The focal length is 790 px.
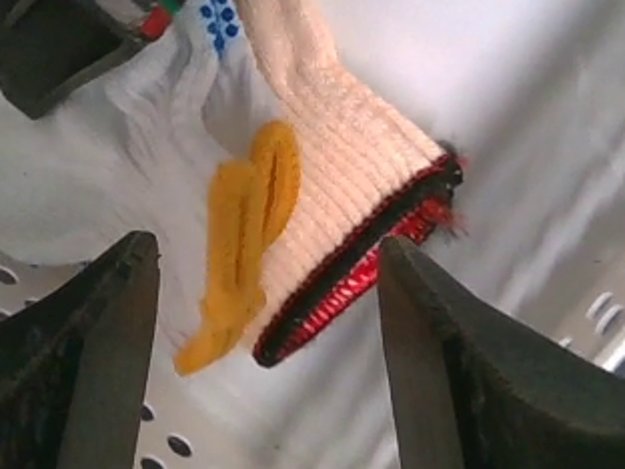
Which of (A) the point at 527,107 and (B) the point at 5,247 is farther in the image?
(B) the point at 5,247

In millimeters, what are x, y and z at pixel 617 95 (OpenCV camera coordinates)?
(81, -37, 209)

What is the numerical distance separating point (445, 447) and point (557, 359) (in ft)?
0.052

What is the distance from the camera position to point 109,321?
0.103 metres

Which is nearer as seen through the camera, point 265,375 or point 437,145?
point 437,145

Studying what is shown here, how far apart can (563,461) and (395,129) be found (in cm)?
16.1

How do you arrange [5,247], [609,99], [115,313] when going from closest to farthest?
[115,313], [609,99], [5,247]

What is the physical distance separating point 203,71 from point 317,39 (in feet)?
0.106

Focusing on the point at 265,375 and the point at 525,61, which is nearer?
the point at 525,61

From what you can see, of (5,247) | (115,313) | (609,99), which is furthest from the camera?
(5,247)

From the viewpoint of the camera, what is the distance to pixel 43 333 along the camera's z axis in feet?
0.310

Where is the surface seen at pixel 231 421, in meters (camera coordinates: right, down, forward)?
(-0.025, 0.056, 0.244)

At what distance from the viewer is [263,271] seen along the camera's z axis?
216 mm

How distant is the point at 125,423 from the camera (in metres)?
0.116

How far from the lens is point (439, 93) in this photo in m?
0.220

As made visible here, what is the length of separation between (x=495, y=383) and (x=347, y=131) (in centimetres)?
13.6

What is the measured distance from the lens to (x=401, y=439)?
12.2 cm

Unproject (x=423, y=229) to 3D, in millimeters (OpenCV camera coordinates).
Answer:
(30, -2, 219)

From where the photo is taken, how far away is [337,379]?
237 mm

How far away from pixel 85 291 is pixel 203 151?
10.8 centimetres

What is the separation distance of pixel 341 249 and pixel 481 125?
53mm

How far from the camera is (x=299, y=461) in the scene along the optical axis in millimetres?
242

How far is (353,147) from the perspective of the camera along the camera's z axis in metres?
0.210
